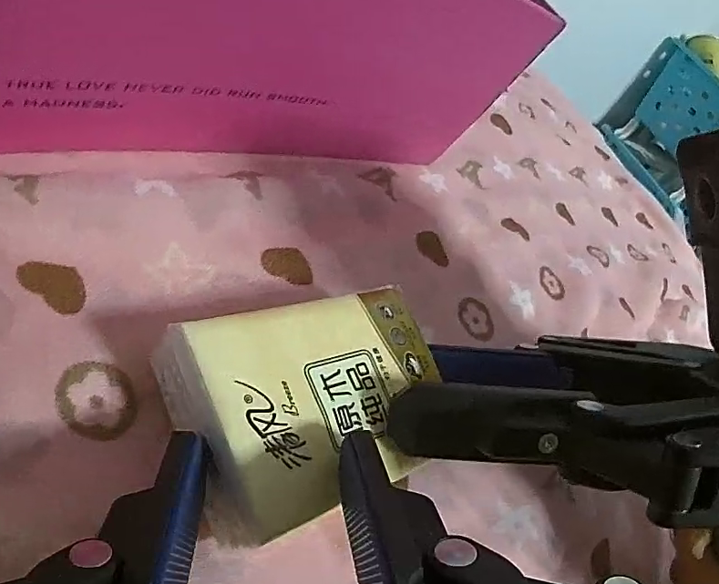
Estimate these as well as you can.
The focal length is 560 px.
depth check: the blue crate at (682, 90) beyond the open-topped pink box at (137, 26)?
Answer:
Yes.
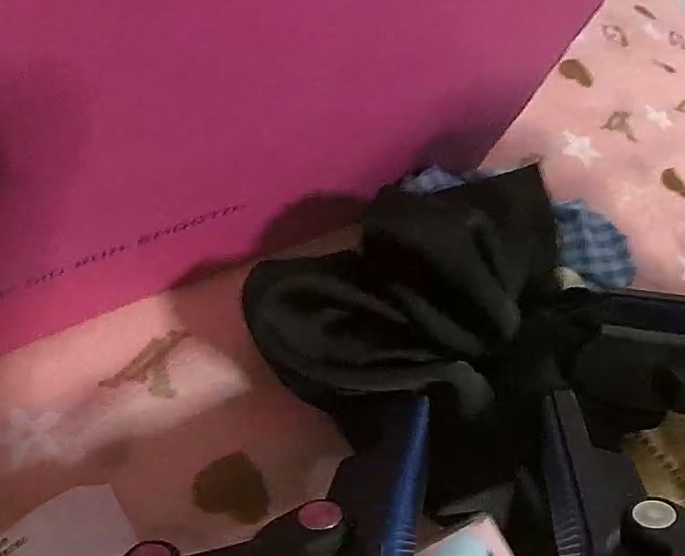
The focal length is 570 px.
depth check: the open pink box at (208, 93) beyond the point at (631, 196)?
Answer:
No.
